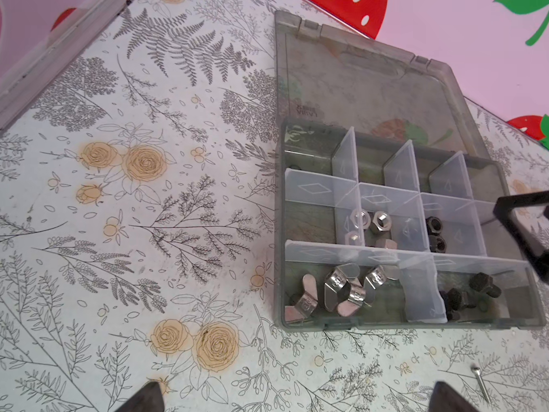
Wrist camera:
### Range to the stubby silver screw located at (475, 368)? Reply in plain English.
About 0.302 m from the camera.

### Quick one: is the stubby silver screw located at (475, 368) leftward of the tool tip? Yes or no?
no

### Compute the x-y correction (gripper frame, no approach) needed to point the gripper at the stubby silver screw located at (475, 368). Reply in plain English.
It's 0.195 m to the right and 0.169 m down.

